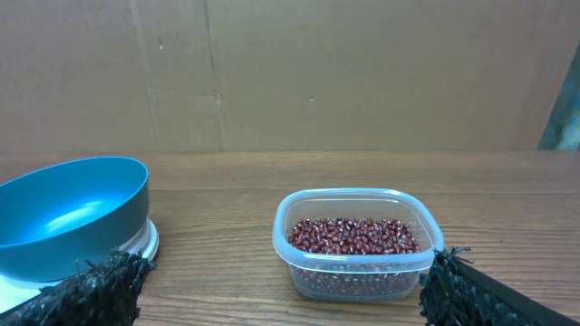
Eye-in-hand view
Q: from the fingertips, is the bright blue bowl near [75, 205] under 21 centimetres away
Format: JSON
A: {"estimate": false}
